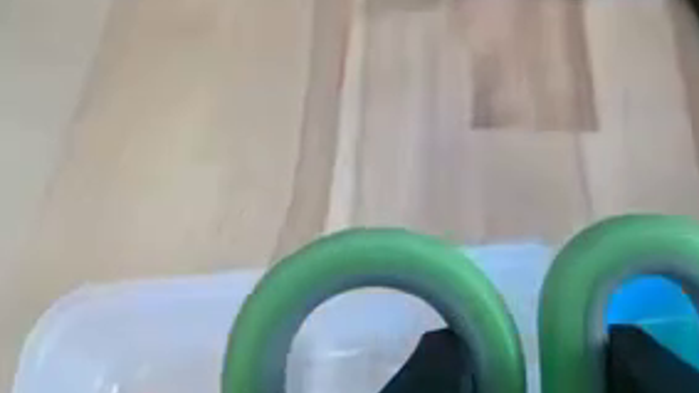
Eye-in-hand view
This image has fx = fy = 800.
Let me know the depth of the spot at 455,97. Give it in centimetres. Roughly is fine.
~28 centimetres
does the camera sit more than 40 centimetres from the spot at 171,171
nope
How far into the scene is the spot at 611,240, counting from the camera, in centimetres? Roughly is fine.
~10 centimetres
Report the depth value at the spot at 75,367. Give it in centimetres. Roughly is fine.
~22 centimetres
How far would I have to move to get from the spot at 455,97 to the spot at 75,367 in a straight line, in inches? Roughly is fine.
~6 inches
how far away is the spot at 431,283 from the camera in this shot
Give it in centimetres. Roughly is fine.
~10 centimetres
